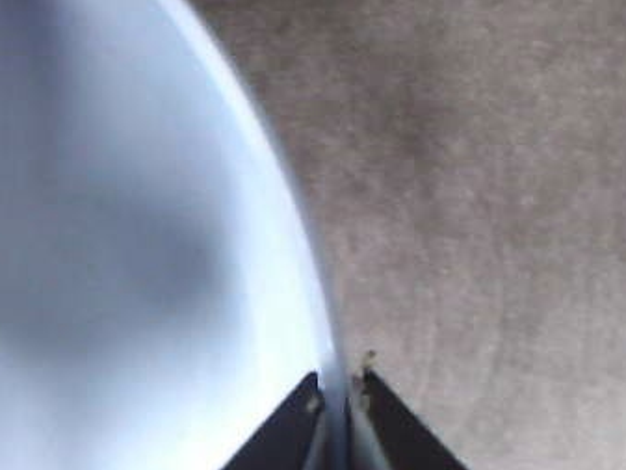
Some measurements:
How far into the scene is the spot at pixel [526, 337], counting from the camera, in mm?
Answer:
217 millimeters.
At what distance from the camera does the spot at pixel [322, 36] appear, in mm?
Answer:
249 millimeters.
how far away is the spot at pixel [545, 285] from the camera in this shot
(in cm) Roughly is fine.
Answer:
21 centimeters.
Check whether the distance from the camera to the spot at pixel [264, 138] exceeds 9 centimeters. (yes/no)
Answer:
Yes.
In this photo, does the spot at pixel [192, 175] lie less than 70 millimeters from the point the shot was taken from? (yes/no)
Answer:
No.
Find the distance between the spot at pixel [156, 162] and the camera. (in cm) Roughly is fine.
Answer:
16 centimeters.
